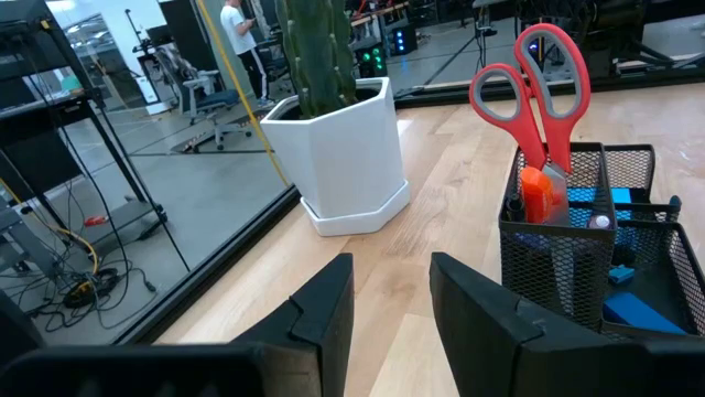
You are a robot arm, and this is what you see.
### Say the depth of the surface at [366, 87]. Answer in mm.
Roughly 401 millimetres.

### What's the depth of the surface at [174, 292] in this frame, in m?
Maybe 0.356 metres.

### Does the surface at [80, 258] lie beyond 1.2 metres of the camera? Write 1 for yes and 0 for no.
1

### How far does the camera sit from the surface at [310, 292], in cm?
It's roughly 7.8 centimetres from the lens.

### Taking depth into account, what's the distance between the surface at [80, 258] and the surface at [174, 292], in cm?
Straight line: 257.6 centimetres.

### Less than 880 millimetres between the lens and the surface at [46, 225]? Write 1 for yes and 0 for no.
0

